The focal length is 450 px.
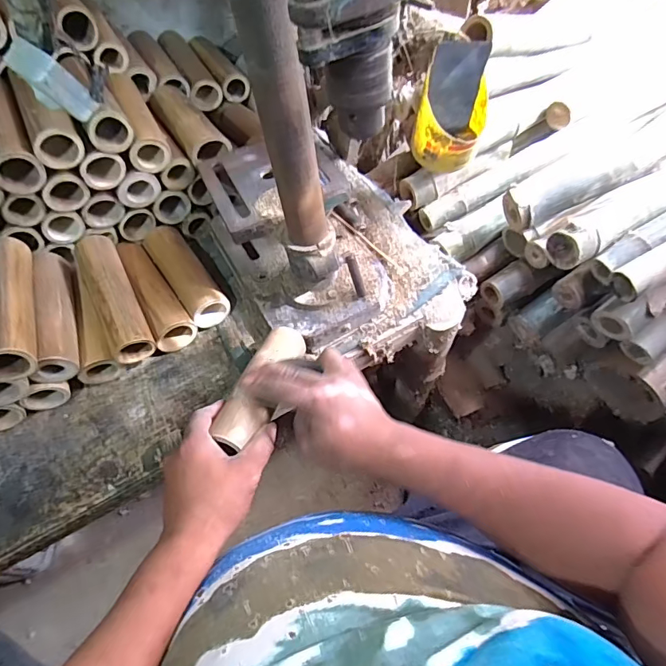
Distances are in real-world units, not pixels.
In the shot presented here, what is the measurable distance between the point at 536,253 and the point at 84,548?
107.9cm

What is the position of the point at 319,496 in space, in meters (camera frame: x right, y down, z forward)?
(-0.029, 0.367, 1.027)

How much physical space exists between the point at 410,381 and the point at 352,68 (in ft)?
2.081

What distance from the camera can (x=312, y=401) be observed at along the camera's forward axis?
0.426 meters

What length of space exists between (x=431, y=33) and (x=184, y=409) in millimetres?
553

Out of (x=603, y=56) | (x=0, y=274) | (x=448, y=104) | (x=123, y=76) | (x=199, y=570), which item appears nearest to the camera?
(x=199, y=570)

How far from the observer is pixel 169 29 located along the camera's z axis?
2.604 feet

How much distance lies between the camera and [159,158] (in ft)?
1.993

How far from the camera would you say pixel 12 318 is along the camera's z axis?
1.612ft

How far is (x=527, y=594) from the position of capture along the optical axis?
0.351 metres

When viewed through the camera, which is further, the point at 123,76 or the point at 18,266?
the point at 123,76

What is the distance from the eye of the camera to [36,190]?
21.52 inches

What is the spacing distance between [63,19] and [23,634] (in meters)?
1.084

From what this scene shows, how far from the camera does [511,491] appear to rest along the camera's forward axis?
0.373 metres

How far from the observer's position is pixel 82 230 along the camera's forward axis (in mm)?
616

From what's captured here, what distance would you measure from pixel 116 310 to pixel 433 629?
0.476 m

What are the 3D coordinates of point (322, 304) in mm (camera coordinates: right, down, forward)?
(-13, -37, 577)

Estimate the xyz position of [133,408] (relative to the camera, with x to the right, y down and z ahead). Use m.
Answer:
(-0.253, 0.095, 0.578)

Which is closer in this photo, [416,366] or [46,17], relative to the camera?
[46,17]

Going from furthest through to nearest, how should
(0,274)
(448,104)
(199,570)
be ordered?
(448,104) > (0,274) > (199,570)

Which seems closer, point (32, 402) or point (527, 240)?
point (32, 402)

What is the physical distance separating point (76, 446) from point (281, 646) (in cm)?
39.3

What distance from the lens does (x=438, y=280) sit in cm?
62.3
